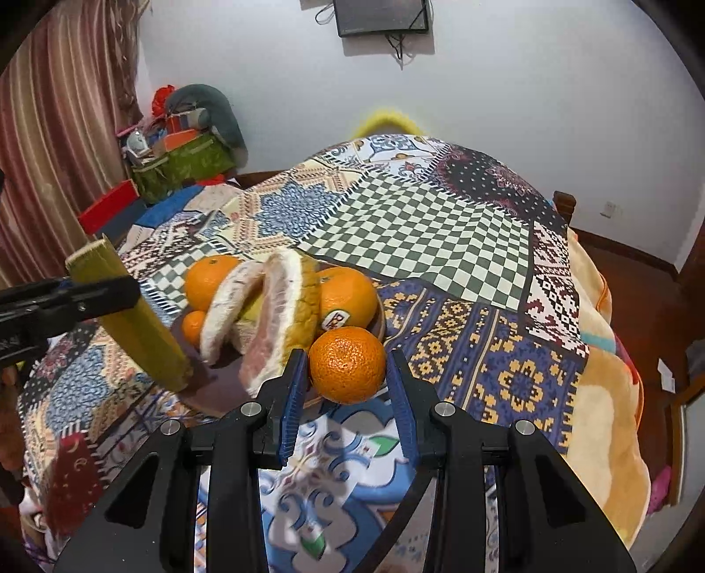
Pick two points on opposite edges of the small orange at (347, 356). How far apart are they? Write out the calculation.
Real span ≈ 3.5 cm
Endpoints: (344, 326), (352, 403)
Apparent span = √((352 - 344)² + (403 - 326)²) = 77 px
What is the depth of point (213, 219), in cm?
38.2
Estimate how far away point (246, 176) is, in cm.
87.4
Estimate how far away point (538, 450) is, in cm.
5.1
